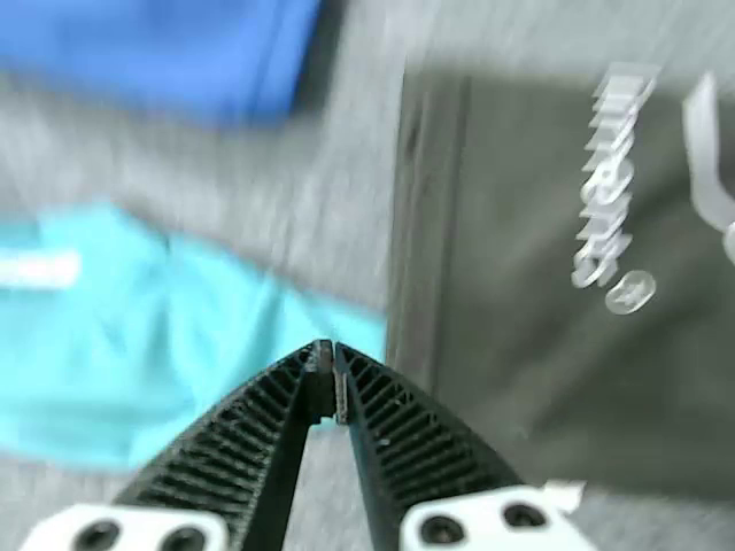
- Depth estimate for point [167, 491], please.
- about 3.1 in
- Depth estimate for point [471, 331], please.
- about 7.7 in
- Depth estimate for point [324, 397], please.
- about 4.6 in
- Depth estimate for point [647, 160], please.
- about 7.8 in
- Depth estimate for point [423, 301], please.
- about 7.8 in
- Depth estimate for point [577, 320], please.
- about 7.6 in
